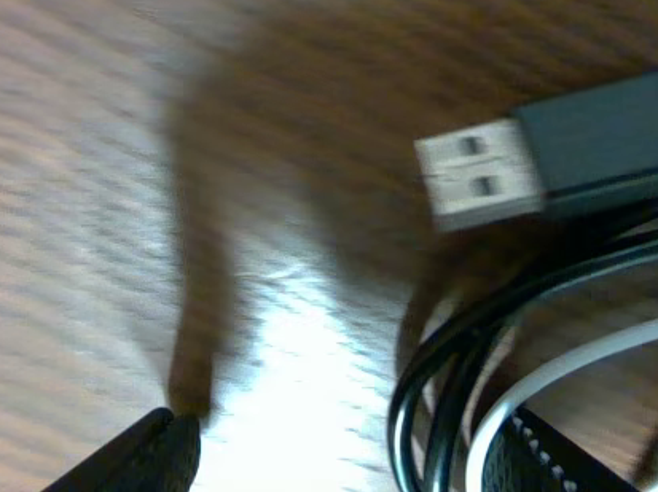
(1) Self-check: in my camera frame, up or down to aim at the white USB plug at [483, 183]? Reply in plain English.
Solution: To face the white USB plug at [483, 183] head-on, the arm should shift in its camera frame up.
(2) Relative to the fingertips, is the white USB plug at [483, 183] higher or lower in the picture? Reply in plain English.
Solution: The white USB plug at [483, 183] is higher in the picture.
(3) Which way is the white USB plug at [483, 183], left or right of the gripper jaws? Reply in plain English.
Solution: The white USB plug at [483, 183] lies to the gripper's right.
